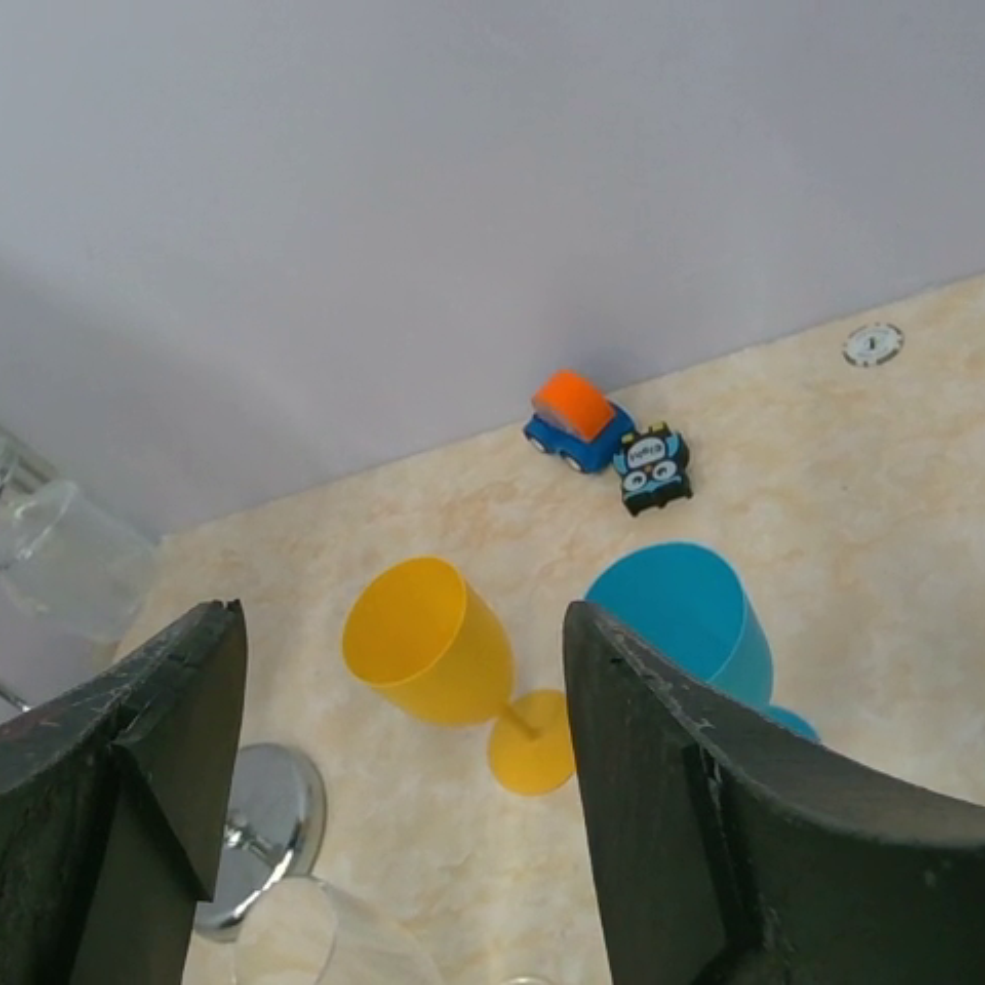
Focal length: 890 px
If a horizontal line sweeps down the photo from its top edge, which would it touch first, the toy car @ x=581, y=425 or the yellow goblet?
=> the toy car
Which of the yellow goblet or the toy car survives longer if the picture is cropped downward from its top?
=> the yellow goblet
